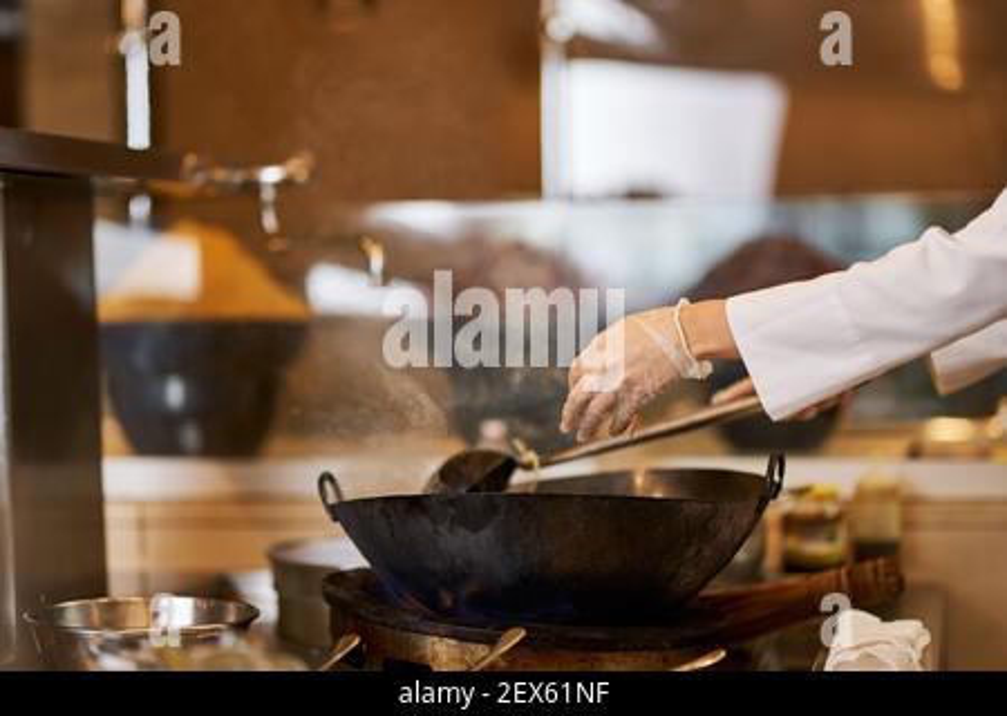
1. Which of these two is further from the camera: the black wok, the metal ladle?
the metal ladle
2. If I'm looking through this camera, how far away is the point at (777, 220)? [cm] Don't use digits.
five hundred thirty centimetres
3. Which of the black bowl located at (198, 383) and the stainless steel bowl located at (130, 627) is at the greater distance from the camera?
the black bowl
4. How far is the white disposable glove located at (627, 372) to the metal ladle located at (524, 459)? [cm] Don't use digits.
forty-three centimetres
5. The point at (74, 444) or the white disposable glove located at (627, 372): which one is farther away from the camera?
the point at (74, 444)
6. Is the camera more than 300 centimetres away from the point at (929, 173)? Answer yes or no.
yes
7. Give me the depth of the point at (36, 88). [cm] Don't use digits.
five hundred forty-two centimetres
